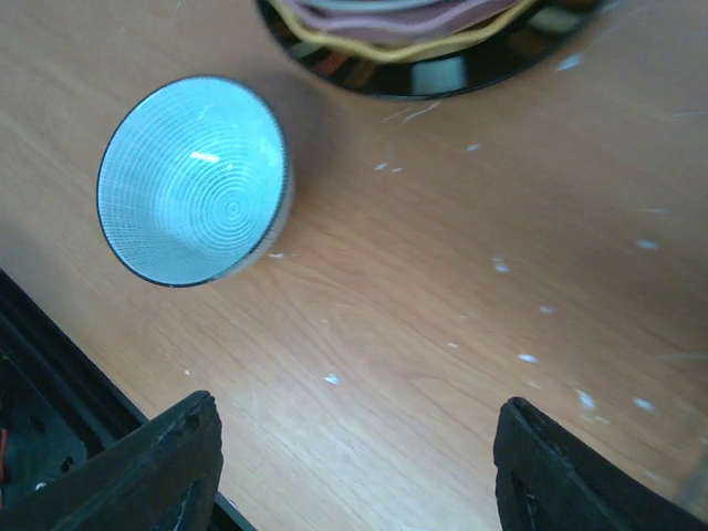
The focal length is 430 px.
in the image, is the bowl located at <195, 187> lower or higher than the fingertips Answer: higher
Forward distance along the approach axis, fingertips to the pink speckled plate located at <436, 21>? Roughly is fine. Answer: 15 centimetres
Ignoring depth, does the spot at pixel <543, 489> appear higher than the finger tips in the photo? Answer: no
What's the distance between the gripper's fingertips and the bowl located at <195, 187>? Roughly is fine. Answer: 21 centimetres
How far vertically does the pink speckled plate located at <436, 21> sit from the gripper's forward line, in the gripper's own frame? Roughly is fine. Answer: up: 8 centimetres
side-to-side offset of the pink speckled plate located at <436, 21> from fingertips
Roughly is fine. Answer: right: 3 centimetres
